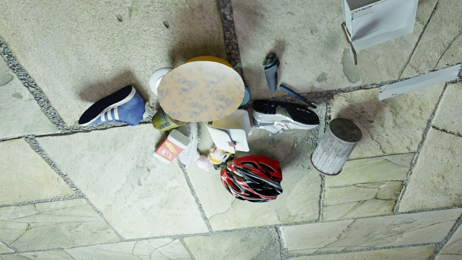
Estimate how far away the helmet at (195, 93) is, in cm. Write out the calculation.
Edges: (157, 89), (244, 89)
Real size parallel to the image plane ≈ 26.6 cm
Size in pixels = 244 − 157 = 87 px
Focal length ≈ 330 px
Depth = focal length × real size / size in pixels = 330 × 26.6 / 87 = 100.9 cm
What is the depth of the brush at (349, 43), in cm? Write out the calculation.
Edges: (342, 22), (357, 64)
Real size parallel to the image plane ≈ 12.1 cm
Size in pixels = √((357 − 342)² + (64 − 22)²) = 45 px
Depth = focal length × real size / size in pixels = 330 × 12.1 / 45 = 88.7 cm
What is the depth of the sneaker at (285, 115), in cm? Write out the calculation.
Edges: (252, 115), (319, 123)
Real size parallel to the image plane ≈ 24.1 cm
Size in pixels = √((319 − 252)² + (123 − 115)²) = 67 px
Depth = focal length × real size / size in pixels = 330 × 24.1 / 67 = 118.7 cm
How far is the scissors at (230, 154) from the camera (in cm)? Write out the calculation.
Edges: (222, 158), (240, 151)
Real size parallel to the image plane ≈ 7.7 cm
Size in pixels = √((240 − 222)² + (158 − 151)²) = 19 px
Depth = focal length × real size / size in pixels = 330 × 7.7 / 19 = 133.7 cm
